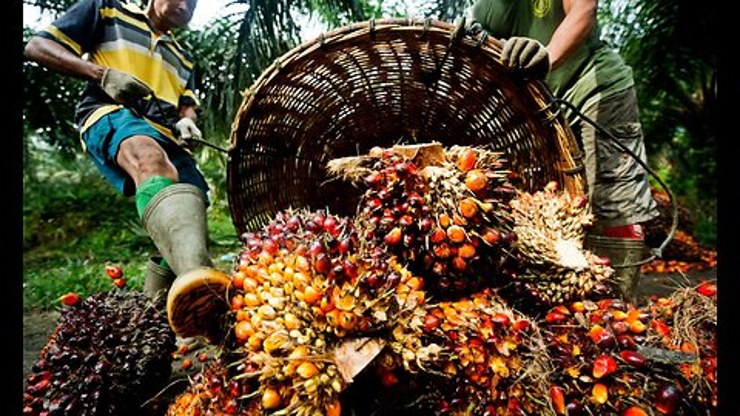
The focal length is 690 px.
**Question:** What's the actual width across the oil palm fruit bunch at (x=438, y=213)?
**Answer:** around 0.28 m

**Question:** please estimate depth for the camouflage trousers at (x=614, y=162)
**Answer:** around 1.99 m

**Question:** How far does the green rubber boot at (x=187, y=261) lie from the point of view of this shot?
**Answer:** around 1.35 m

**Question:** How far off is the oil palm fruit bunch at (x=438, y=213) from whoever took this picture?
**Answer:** around 1.43 m

